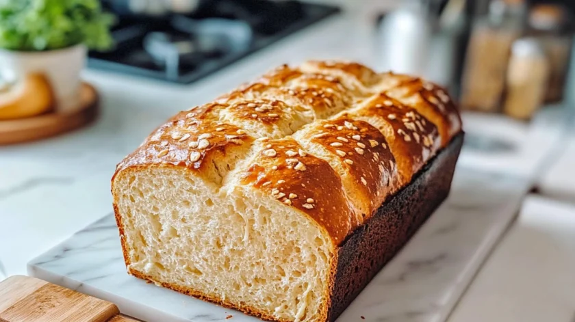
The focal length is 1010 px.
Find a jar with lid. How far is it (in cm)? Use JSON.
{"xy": [526, 78], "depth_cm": 101.4}
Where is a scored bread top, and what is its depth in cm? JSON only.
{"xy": [311, 137], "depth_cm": 68.2}
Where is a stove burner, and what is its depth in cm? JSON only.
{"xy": [196, 43], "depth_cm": 111.6}
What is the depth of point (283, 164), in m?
0.650
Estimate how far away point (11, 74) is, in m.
0.880
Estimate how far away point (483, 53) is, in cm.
103.7
